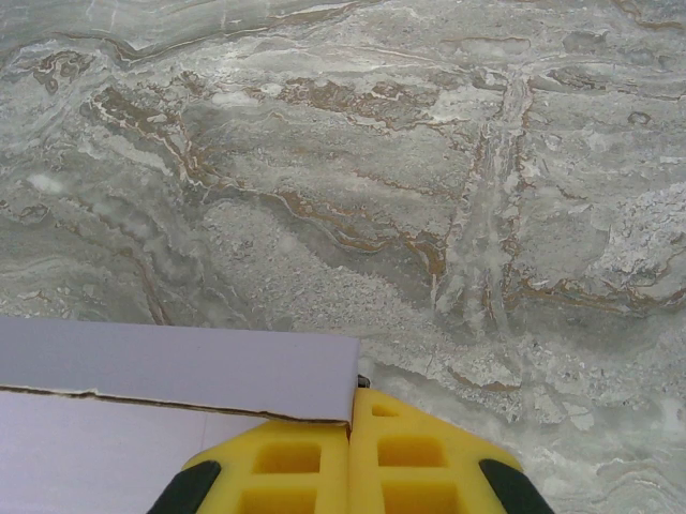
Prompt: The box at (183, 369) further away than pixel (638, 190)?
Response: No

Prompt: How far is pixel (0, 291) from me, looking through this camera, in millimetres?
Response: 286 mm

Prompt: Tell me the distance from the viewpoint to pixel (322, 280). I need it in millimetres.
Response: 266 mm

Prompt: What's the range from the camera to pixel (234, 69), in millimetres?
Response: 342 mm

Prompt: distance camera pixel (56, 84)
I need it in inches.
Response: 14.0 in

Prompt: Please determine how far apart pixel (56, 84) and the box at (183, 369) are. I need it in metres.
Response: 0.380 m

